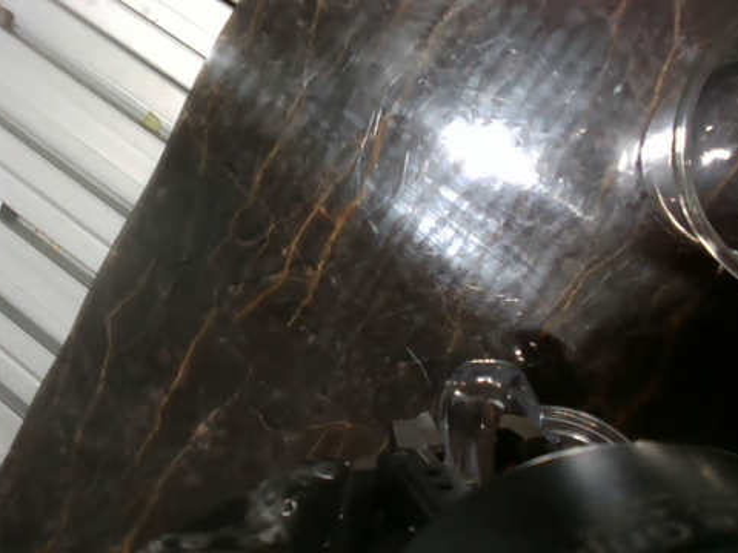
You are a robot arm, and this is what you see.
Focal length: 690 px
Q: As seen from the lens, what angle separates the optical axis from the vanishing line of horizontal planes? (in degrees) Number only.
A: 73
